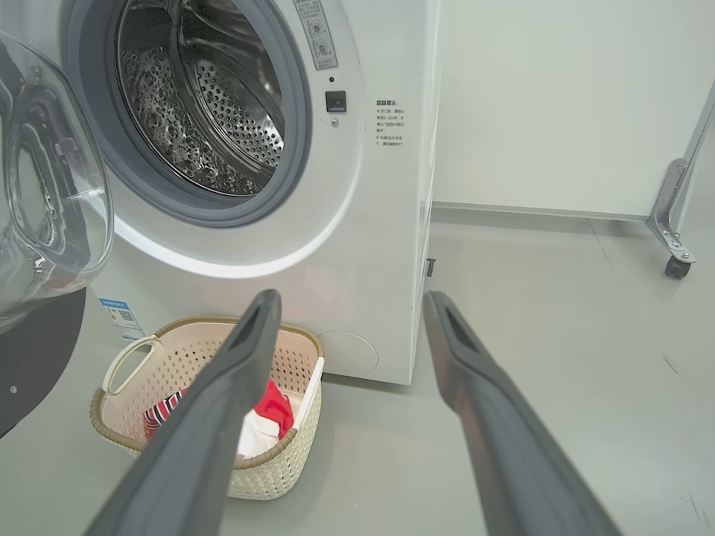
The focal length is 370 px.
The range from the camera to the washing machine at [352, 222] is 408 mm.
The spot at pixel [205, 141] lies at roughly 691 mm from the camera.
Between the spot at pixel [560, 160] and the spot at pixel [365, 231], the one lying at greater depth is the spot at pixel [560, 160].
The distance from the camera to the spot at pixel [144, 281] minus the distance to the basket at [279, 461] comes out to 141 mm.
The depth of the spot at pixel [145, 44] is 551 mm.
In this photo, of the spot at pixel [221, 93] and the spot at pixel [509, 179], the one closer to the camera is the spot at pixel [221, 93].
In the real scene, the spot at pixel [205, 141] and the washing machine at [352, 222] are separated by 449 mm, point to point.
